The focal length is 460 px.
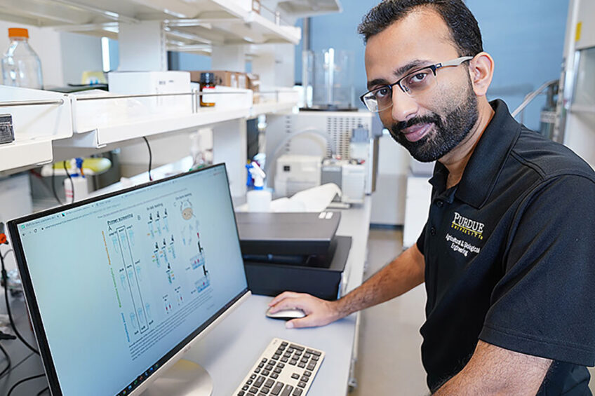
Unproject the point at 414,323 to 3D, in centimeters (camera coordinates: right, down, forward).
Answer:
(69, 75, 272)

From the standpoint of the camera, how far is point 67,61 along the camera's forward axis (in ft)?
13.8

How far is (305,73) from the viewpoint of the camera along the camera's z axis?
11.8 feet

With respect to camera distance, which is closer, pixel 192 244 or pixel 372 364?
pixel 192 244

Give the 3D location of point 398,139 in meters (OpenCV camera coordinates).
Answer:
(0.23, -0.13, 1.05)

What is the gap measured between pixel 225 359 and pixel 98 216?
489 millimetres

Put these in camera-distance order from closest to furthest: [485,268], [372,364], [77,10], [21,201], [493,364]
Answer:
1. [493,364]
2. [485,268]
3. [77,10]
4. [372,364]
5. [21,201]

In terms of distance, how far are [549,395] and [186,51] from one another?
242cm

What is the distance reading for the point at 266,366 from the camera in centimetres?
97

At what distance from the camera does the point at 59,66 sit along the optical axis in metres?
3.66

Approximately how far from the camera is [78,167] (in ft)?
6.76

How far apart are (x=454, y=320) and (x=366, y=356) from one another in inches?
57.5

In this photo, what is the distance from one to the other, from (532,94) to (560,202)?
8.12ft

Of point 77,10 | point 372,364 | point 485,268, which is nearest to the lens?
point 485,268

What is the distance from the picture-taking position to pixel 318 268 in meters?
1.29

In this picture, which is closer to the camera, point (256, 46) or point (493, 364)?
point (493, 364)

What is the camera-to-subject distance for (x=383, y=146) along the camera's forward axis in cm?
425

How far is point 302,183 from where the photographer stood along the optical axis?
8.08 ft

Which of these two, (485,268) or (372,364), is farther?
(372,364)

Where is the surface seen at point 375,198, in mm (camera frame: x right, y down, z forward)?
(735, 0, 4336)

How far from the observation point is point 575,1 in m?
2.91

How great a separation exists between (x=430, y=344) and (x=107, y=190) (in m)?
1.38

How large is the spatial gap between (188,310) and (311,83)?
287cm
